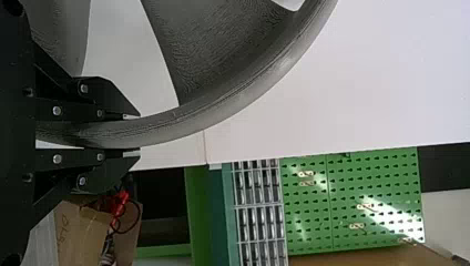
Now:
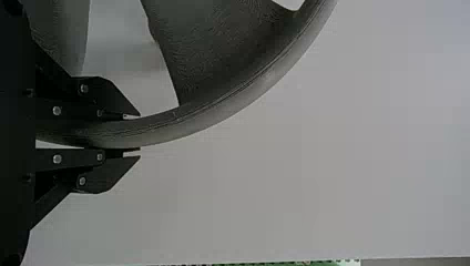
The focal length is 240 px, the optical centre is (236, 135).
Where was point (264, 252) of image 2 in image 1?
[393, 139]
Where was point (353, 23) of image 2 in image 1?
out of view
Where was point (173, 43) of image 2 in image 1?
moved
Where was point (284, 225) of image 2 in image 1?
[407, 117]
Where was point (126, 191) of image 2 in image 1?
[278, 99]
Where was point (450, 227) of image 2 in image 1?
out of view
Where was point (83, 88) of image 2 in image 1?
on the gripper
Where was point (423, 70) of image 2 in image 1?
out of view
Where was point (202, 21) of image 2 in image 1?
moved
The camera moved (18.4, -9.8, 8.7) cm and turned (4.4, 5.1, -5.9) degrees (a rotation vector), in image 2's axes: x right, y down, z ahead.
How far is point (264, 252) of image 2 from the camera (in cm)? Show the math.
In image 1: (393, 139)
Lens distortion: small
Corrected for the turn = (393, 139) rotated by (-4.4, -5.1, 5.9) degrees = (363, 171)
Parallax in x = 363 - 264 = 99 px
Pixels from centre = 363 - 236 = 127 px
Depth = (focal length * move right - pixels from centre * move ahead) / parallax = (240 * 18.4 - 127 * 8.7) / 99 = (4416 - 1104.9) / 99 = 3311.1 / 99 = 33.4 cm
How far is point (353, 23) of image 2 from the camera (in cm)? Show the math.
In image 1: out of view, so can't triangulate
Depth: about 36.9 cm
